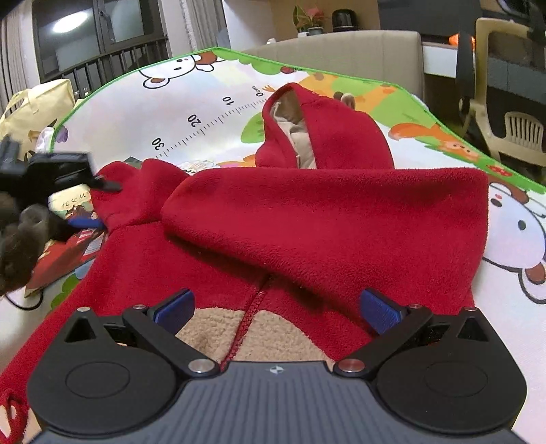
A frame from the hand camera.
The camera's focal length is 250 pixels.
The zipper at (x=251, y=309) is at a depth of 166 mm.
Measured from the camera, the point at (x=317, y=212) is 183 mm away.
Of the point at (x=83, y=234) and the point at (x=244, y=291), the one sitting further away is the point at (x=83, y=234).
